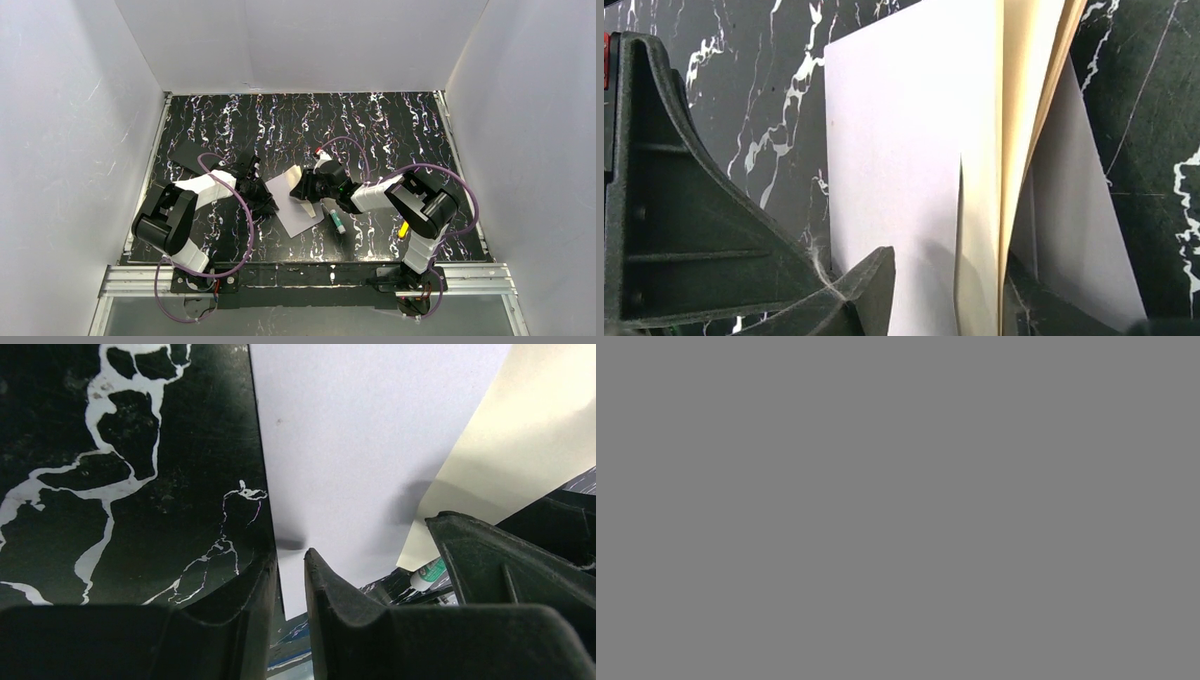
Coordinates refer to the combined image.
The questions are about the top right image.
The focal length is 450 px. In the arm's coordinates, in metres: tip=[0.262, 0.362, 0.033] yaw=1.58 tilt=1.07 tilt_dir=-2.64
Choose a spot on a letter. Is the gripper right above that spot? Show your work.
Letter: at (1037, 32)
Spot straight below the gripper: (956, 255)
Offset right in the image: about 0.043 m
Offset up in the image: about 0.061 m
Image right, in the arm's axes = (cos(yaw), sin(yaw)) = (cos(1.58), sin(1.58)) = (-0.009, 1.000)
Image up, in the arm's axes = (-sin(yaw), cos(yaw)) = (-1.000, -0.009)
Move = offset right * image right + offset up * image up = 0.043 * (-0.009, 1.000) + 0.061 * (-1.000, -0.009) = (-0.061, 0.042) m
Goal = tip + move = (0.262, 0.362) + (-0.061, 0.042) = (0.201, 0.404) m
Length of the move = sqrt((-0.061)^2 + 0.042^2) = 0.074 m
Lined up (within 0.02 m)? 0.074 >= 0.02, so no
